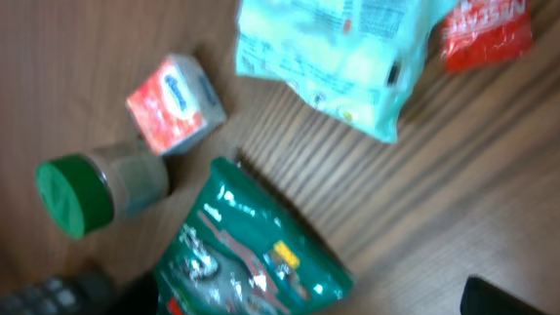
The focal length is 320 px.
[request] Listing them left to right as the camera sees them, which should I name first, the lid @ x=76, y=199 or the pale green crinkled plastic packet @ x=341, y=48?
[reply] The lid.
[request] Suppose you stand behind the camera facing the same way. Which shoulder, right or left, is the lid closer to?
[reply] Left.
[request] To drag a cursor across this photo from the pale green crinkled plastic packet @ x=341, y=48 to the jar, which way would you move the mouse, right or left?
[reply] Left.
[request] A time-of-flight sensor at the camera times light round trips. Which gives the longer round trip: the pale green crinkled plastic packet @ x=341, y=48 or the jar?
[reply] The jar.
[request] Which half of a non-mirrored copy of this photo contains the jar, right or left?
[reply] Left.
